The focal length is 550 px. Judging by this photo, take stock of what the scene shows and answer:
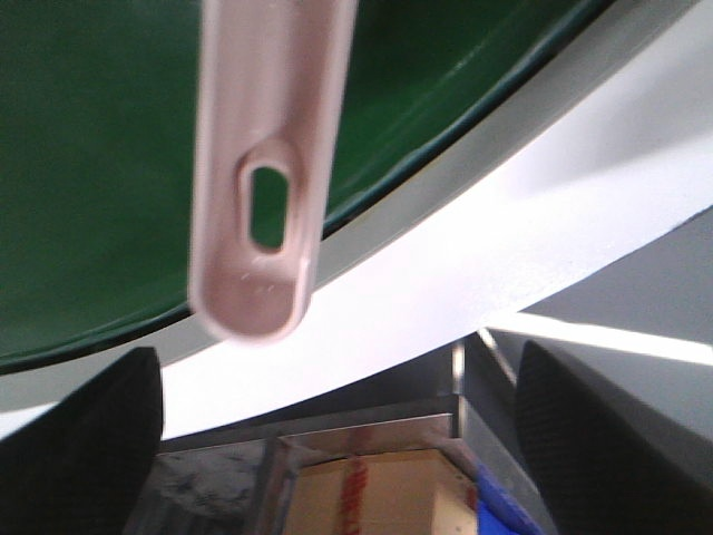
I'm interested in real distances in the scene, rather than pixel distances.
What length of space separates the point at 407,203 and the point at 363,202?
34mm

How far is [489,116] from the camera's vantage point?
7.45 inches

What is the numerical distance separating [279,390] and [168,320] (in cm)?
8.6

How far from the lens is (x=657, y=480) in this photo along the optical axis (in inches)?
2.80

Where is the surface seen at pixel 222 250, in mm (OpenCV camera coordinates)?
(-31, 1, 143)

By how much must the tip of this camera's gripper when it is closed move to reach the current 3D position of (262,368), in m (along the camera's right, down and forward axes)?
(-0.039, 0.031, 0.150)

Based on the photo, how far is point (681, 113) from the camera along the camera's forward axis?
0.14 m

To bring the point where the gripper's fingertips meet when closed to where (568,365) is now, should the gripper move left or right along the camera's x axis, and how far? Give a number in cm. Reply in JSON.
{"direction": "right", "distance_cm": 4.2}

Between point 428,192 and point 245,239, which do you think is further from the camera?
point 428,192

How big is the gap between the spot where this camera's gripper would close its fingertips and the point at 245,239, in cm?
4.9

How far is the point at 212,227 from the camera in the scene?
136 millimetres

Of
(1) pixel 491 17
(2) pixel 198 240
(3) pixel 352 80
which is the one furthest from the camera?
(3) pixel 352 80

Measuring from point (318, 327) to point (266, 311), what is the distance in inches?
3.75

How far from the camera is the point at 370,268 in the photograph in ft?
0.69

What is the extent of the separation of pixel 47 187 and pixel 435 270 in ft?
0.62

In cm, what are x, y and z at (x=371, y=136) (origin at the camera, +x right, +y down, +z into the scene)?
(1.2, -4.3, 21.6)

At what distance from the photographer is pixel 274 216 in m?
0.25

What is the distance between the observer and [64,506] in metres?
0.08

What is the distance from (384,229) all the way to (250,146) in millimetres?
84

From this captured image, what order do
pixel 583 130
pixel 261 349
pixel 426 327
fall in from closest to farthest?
pixel 583 130, pixel 426 327, pixel 261 349

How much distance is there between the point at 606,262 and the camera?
0.19m

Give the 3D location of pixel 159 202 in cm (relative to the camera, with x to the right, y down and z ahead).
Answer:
(-8.5, -2.0, 25.8)

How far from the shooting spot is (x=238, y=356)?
0.871ft

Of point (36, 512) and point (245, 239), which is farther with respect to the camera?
point (245, 239)

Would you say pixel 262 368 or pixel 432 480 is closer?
pixel 262 368

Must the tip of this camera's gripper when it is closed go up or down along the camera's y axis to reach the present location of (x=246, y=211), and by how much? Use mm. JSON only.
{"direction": "up", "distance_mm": 39}

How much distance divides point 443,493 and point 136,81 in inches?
44.02
